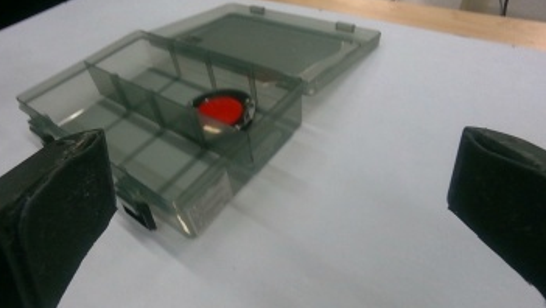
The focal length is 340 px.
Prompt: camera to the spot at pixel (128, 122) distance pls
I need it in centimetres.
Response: Around 29.2 centimetres

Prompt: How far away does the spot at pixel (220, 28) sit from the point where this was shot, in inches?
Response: Around 15.7 inches

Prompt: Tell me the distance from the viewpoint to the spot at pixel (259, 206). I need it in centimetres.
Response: Around 22.0 centimetres

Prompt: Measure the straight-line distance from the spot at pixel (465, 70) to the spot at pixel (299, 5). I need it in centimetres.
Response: Around 26.1 centimetres

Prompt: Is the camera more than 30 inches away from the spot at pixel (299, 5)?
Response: No

